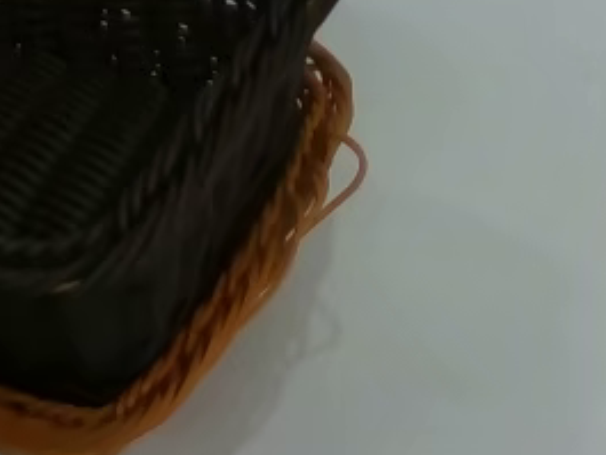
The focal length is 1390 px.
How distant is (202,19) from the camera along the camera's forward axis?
1.762 ft

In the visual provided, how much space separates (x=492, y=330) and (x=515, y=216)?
0.056 m

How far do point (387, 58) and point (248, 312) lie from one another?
0.195 metres

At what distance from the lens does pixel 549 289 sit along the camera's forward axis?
0.555m

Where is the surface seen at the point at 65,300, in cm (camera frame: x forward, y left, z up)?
(35.3, 6.1, -1.9)

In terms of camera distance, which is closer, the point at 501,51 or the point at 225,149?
the point at 225,149

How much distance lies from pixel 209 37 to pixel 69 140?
0.228 feet

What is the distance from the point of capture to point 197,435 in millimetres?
504

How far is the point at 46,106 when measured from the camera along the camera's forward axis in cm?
55.9

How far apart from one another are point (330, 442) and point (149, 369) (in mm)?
111

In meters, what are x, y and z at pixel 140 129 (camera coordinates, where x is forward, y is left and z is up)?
(0.557, 0.065, 0.040)

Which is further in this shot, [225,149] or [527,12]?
[527,12]

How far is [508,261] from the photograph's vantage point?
0.560m

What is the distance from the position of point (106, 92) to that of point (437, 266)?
5.95 inches

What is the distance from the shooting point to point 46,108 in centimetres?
55.8

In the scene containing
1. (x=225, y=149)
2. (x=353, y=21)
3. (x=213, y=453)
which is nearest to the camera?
(x=225, y=149)

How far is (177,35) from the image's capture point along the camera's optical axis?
547 millimetres

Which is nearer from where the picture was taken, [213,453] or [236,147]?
[236,147]

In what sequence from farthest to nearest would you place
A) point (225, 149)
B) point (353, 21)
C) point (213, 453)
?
point (353, 21) > point (213, 453) > point (225, 149)

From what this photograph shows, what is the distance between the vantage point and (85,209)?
0.532m

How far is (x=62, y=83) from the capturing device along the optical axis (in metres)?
0.567

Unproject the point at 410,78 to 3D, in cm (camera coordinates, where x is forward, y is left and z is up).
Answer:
(60.8, -4.6, 6.4)

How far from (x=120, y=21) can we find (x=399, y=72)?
129 mm
